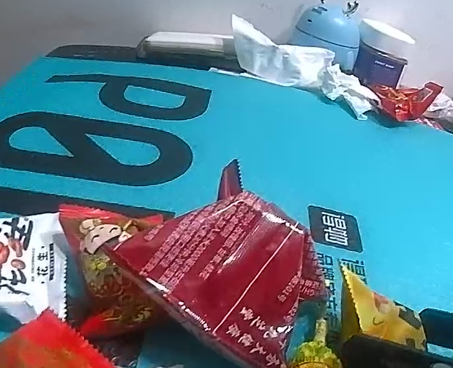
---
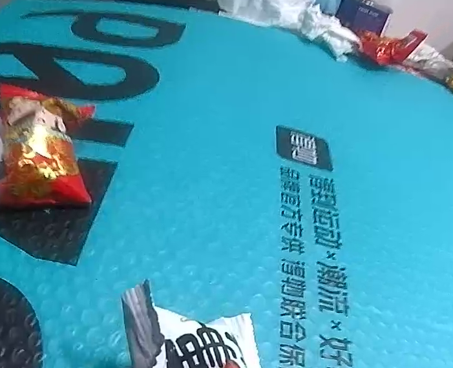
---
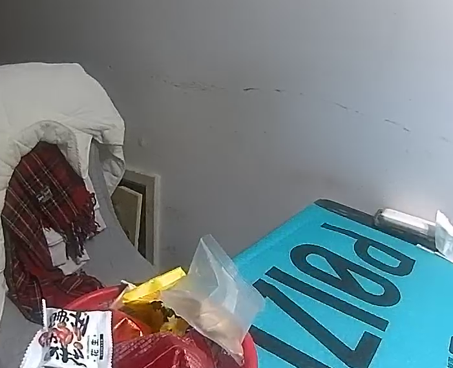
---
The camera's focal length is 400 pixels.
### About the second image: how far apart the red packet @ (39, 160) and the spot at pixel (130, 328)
Roughly 99 mm

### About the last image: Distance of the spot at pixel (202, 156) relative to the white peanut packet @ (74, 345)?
Roughly 752 mm

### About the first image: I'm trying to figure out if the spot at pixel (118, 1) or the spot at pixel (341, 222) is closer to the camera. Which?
The spot at pixel (341, 222)

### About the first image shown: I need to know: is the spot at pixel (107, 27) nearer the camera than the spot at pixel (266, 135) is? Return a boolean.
False

